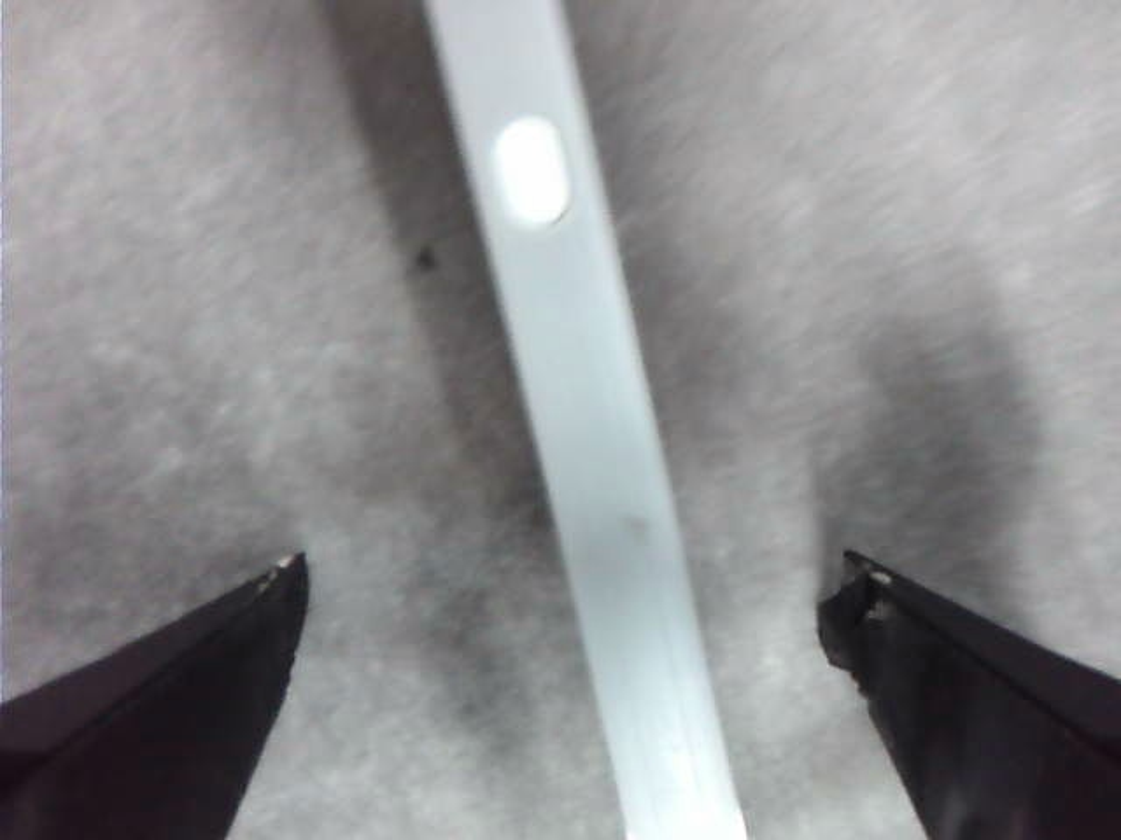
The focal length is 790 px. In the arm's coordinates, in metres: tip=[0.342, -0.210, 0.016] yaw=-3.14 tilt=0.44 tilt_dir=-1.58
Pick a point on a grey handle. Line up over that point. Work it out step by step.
Grey handle: at (585, 475)
Going straight down, the gripper lands at: (573, 581)
Offset right in the picture ≈ 0.002 m
Offset up in the picture ≈ 0.018 m
Picture right, in the arm's axes = (cos(yaw), sin(yaw)) = (cos(-3.14), sin(-3.14)) = (-1.000, -0.002)
Picture up, in the arm's axes = (-sin(yaw), cos(yaw)) = (0.002, -1.000)
Move = offset right * picture right + offset up * picture up = 0.002 * (-1.000, -0.002) + 0.018 * (0.002, -1.000) = (-0.002, -0.018) m
New position = tip + move = (0.342, -0.210) + (-0.002, -0.018) = (0.340, -0.228) m
Length of the move = sqrt((-0.002)^2 + (-0.018)^2) = 0.018 m
Already lined up (within 0.02 m)? 0.018 < 0.02, so yes
